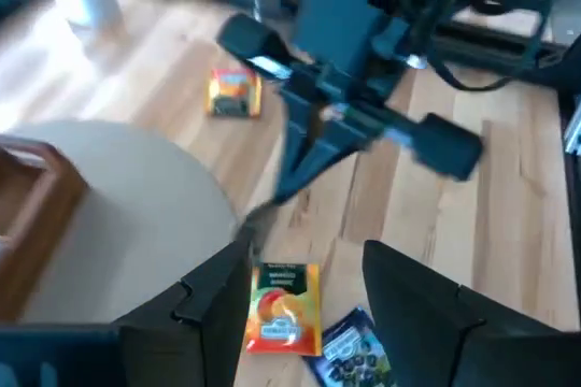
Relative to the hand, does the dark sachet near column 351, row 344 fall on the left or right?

right

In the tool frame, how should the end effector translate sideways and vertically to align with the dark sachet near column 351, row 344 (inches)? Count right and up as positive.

(1.8, -6.1)

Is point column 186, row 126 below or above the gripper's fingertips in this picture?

above

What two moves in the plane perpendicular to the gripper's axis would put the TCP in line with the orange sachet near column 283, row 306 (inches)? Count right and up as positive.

(-0.4, -5.3)

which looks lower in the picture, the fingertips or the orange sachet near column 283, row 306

the orange sachet near column 283, row 306

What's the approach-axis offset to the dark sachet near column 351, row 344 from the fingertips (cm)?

12.8

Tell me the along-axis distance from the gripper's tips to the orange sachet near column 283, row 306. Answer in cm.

14.9

